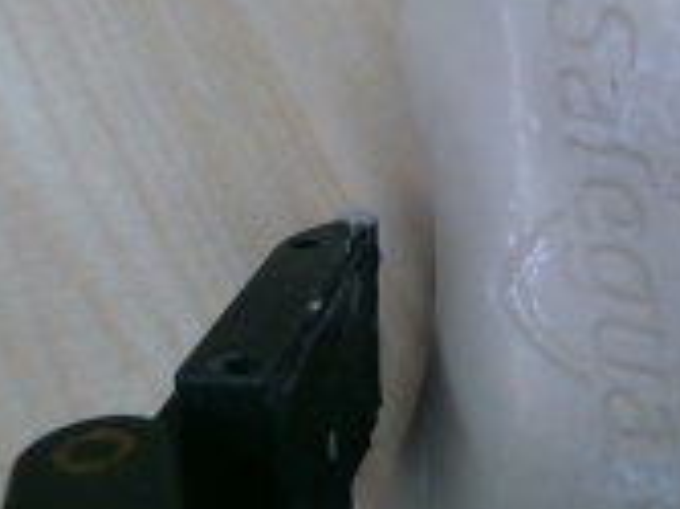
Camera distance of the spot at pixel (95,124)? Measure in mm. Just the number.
126

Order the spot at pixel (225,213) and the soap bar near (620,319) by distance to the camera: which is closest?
soap bar near (620,319)

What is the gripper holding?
Nothing that can be seen

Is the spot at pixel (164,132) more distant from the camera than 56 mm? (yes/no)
yes

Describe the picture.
A black gripper finger with a worn tip is next to a pale, shiny bar of soap with engraved lettering, on a light wood-grain surface.

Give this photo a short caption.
Black gripper finger beside a pale soap bar

